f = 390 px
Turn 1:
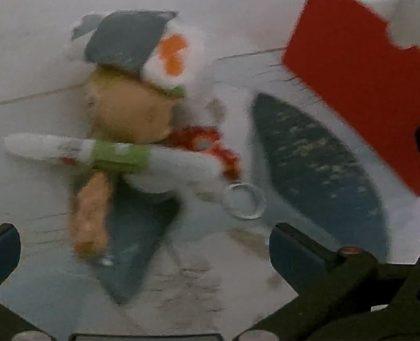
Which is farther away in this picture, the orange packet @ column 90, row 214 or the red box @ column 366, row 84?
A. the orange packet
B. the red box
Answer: B
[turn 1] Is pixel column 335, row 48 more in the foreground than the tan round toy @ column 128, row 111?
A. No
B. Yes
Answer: A
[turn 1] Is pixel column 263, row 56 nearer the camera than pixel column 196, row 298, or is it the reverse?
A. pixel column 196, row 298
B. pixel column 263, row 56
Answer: A
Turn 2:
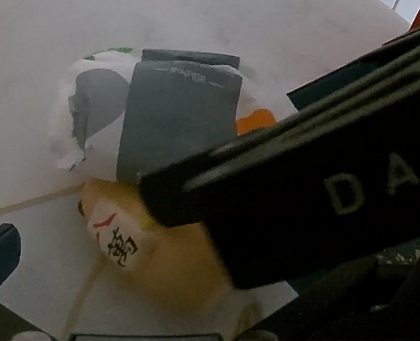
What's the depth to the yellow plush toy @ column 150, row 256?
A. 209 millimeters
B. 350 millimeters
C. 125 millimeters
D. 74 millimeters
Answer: C
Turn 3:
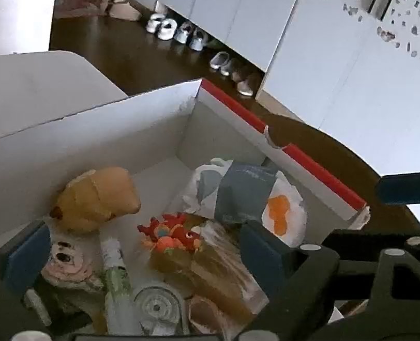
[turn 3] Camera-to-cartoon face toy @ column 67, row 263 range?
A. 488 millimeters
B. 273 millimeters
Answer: B
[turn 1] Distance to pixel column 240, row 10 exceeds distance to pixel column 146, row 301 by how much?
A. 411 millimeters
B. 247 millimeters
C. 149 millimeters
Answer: B
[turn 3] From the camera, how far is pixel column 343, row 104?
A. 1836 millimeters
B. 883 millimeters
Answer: A
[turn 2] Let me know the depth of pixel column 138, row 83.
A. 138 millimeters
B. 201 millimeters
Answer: A
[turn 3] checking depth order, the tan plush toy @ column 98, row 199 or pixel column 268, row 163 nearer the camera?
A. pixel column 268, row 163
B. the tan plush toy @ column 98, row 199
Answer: B
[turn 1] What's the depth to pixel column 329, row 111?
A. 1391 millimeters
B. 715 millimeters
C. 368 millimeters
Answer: C
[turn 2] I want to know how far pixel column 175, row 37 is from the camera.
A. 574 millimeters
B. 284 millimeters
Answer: B
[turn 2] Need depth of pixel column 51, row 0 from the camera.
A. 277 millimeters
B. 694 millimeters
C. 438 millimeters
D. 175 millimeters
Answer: A
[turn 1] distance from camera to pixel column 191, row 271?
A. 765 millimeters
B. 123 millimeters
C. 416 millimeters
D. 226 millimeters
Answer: D
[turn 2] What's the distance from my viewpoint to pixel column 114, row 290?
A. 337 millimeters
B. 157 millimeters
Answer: B
